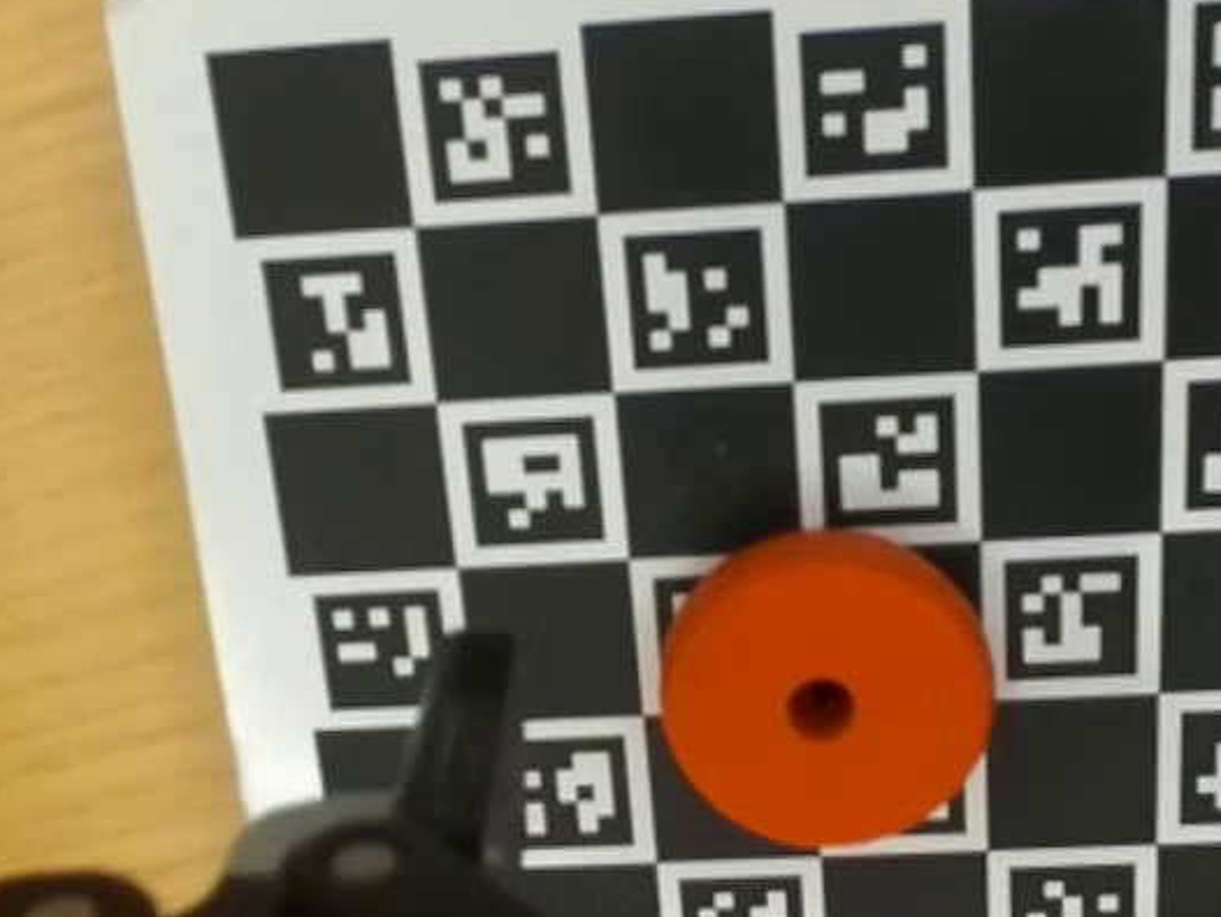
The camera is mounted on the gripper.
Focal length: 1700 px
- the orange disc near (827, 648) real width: 3.7 cm
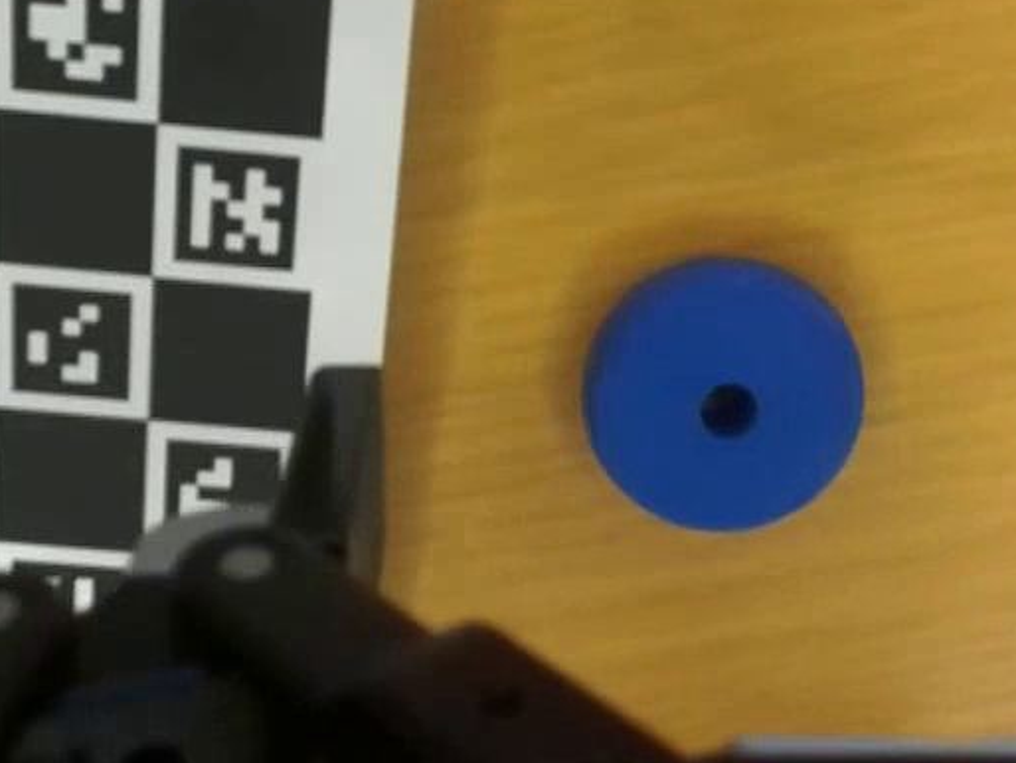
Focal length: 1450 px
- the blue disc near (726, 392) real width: 3.7 cm
